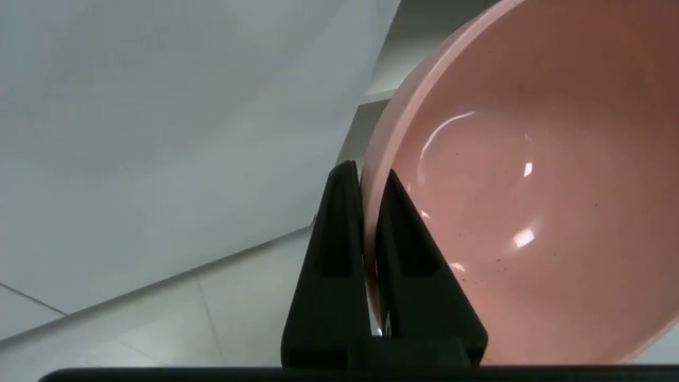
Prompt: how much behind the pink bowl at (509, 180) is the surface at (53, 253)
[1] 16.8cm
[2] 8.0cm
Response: [1] 16.8cm

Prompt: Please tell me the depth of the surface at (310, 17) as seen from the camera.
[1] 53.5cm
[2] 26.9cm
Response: [2] 26.9cm

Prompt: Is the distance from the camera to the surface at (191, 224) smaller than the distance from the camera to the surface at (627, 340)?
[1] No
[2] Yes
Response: [1] No

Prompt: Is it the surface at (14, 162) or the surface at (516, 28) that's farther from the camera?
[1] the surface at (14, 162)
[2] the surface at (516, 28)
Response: [1] the surface at (14, 162)

